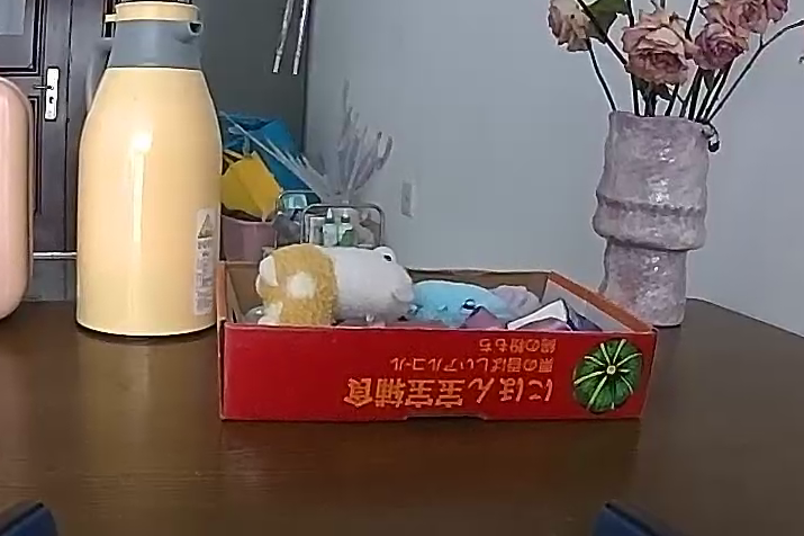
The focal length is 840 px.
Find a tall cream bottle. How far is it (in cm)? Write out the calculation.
Pixel: (148, 158)
Endpoints: (78, 166), (220, 170)
Apparent size = √((220 − 78)² + (170 − 166)²) = 142 px
True size ≈ 13.5 cm
Depth = focal length × true size / apparent size = 840 × 13.5 / 142 = 79.9 cm
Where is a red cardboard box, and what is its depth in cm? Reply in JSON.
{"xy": [391, 372], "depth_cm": 58.8}
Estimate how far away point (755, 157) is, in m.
1.019
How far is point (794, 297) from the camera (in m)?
0.951
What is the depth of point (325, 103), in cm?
318.8
